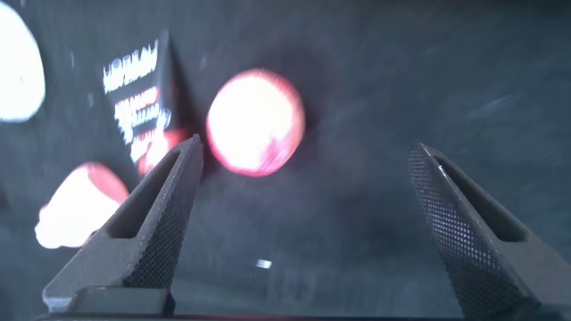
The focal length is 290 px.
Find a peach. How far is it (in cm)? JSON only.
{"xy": [256, 122], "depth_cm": 18.4}
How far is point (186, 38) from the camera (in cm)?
22.8
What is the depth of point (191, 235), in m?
0.31
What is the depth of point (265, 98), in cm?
18.5
